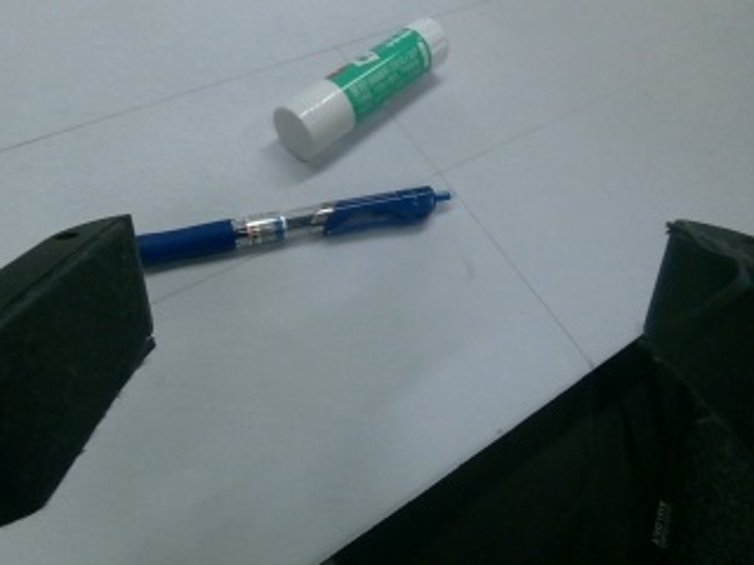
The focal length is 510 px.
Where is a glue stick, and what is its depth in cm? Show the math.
Pixel: (319, 116)
Edge pixels: (347, 64), (376, 107)
Apparent size = √((376 - 347)² + (107 - 64)²) = 52 px
Real size ≈ 2.2 cm
Distance from the camera = focal length · real size / apparent size = 510 · 2.2 / 52 = 21.6 cm
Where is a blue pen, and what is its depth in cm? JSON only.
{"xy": [401, 205], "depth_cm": 21.6}
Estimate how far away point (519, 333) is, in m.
0.21
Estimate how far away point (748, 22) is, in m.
0.33
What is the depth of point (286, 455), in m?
0.17
